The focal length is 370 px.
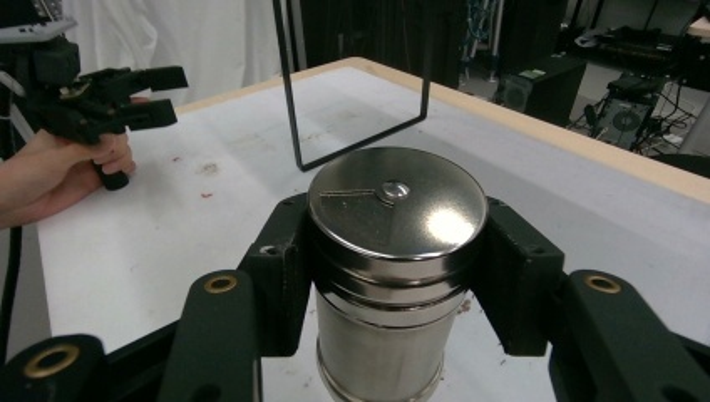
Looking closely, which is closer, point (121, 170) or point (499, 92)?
point (121, 170)

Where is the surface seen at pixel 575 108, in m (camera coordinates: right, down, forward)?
(1.238, -0.516, 2.030)

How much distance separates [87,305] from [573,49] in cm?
320.6

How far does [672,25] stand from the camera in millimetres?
2383

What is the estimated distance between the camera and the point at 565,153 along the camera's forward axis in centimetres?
41.9

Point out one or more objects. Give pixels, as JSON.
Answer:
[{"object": "steel canister", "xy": [394, 252]}]

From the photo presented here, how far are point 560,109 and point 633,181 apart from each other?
1.512 meters

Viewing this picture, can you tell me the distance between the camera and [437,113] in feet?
1.692

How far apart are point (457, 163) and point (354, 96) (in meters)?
0.235

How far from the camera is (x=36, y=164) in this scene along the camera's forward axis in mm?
321

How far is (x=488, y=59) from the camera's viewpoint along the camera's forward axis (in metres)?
2.354

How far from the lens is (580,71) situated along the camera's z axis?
5.287ft

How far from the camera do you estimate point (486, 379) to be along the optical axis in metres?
0.222

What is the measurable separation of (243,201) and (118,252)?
0.386ft

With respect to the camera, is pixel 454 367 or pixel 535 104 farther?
pixel 535 104

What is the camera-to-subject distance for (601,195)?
357mm

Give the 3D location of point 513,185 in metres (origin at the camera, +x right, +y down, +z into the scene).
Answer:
(0.164, -0.015, 0.375)

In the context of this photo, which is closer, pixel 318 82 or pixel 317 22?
pixel 318 82
